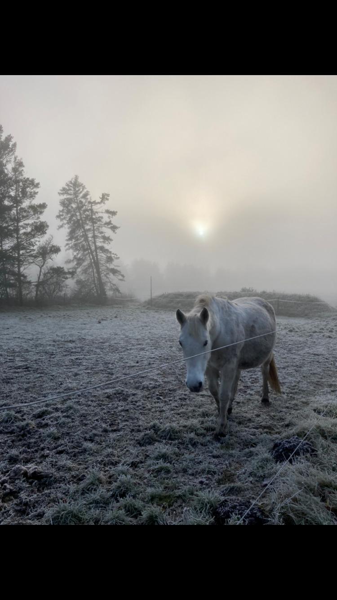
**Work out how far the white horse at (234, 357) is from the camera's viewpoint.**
301.9 cm

